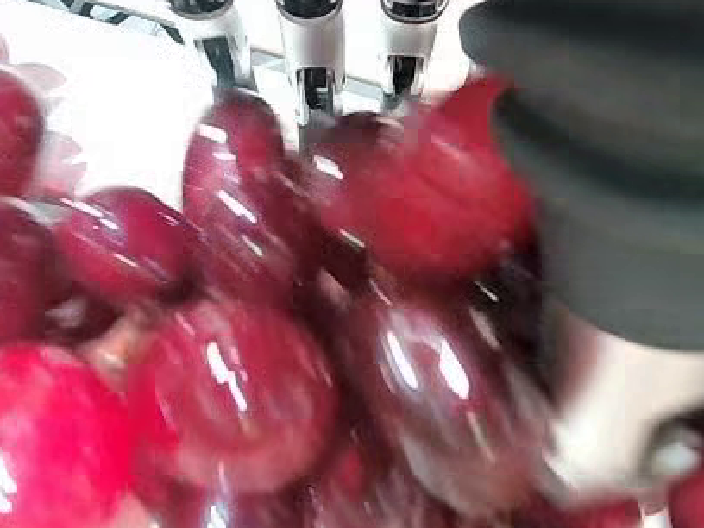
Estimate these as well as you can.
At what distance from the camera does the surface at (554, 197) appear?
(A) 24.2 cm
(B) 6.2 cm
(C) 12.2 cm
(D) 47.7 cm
B
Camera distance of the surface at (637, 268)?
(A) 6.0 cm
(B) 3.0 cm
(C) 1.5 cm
A
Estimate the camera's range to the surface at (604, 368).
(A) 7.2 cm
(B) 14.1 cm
A
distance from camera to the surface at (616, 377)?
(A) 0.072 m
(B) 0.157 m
A
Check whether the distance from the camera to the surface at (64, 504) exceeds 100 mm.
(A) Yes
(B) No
B
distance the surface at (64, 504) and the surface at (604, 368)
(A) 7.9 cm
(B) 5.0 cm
A
